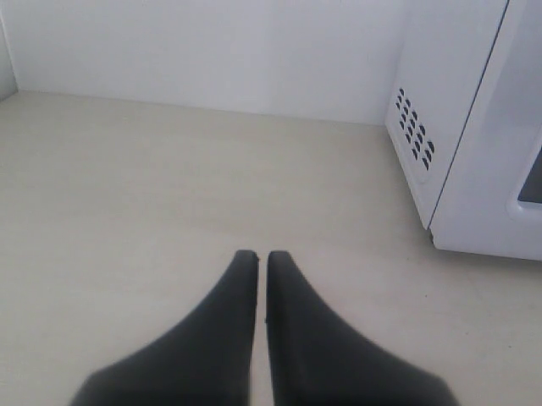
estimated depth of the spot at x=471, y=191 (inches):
13.5
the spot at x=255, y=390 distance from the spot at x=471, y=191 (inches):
9.0
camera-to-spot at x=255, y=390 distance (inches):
11.3
